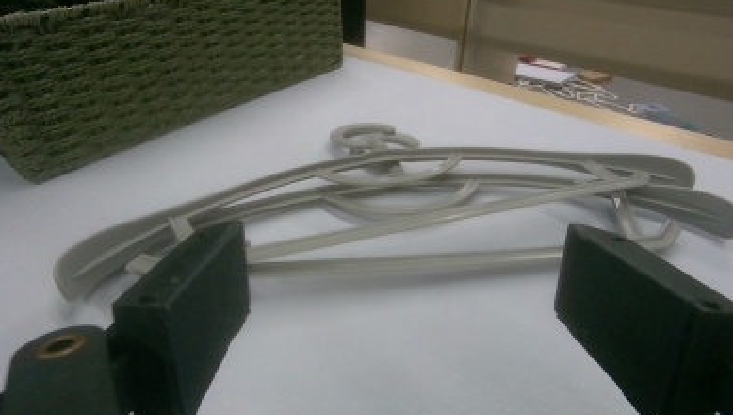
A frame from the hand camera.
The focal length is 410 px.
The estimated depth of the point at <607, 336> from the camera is 3.3 in.
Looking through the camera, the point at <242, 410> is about 7.4 in away.
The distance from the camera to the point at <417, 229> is 11.3 in.
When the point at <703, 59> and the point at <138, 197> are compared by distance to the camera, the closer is the point at <138, 197>.
